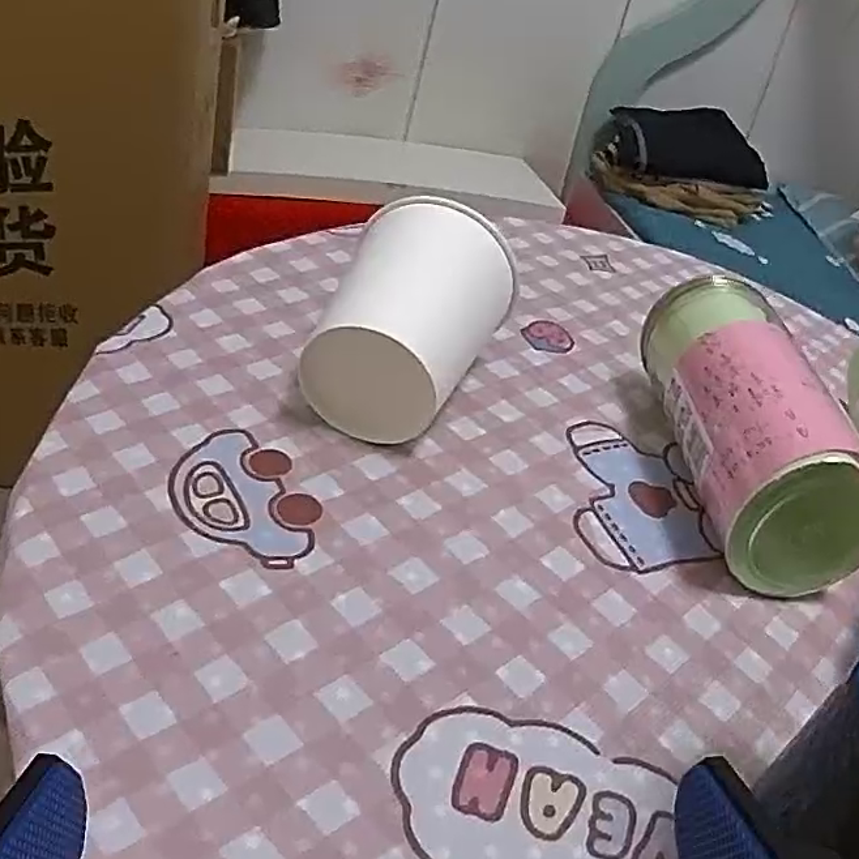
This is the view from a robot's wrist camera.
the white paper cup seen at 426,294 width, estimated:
2.2 in
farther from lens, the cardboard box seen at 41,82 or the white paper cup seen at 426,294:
the cardboard box
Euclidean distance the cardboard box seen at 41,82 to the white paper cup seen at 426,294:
30.9 in
